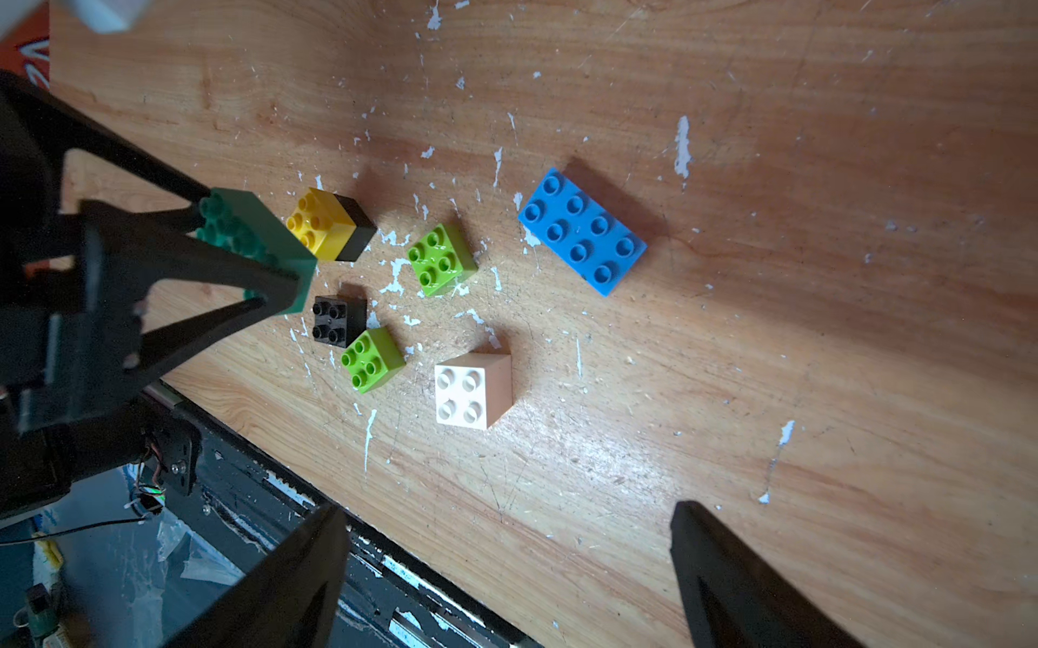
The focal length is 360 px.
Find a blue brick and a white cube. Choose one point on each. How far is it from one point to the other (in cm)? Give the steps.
Blue brick: at (571, 223), depth ≈ 18.9 cm
White cube: at (473, 379), depth ≈ 19.6 cm
Difference across the image ≈ 9.2 cm
Depth difference = 19.6 - 18.9 = 0.7 cm
Distance = √(difference across the image² + depth difference²) = √(9.2² + 0.7²) = 9.2 cm
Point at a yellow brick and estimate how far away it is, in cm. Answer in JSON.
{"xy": [322, 225], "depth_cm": 23.4}
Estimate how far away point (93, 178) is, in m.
0.419
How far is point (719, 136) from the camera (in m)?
0.177
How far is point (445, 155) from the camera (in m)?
0.238
